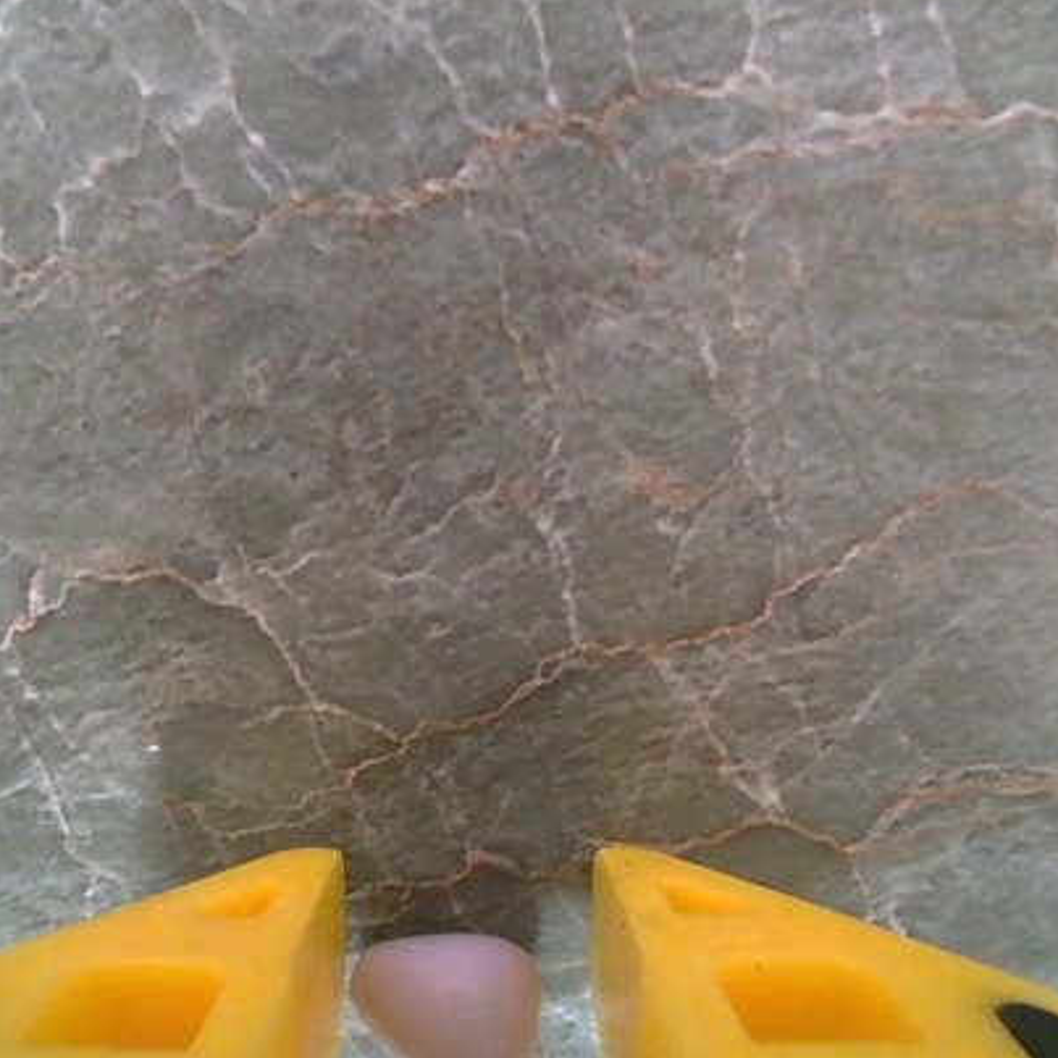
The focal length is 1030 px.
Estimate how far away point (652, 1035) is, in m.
0.069
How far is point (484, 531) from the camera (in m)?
0.082
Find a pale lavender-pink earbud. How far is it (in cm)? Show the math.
Position in the image: (447, 1001)
Endpoints: (379, 1038), (536, 1038)
Apparent span = 536 - 379 = 157 px
Actual span ≈ 1.4 cm
Distance = focal length * actual span / apparent span = 1030 * 1.4 / 157 = 9.2 cm
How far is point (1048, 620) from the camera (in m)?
0.083
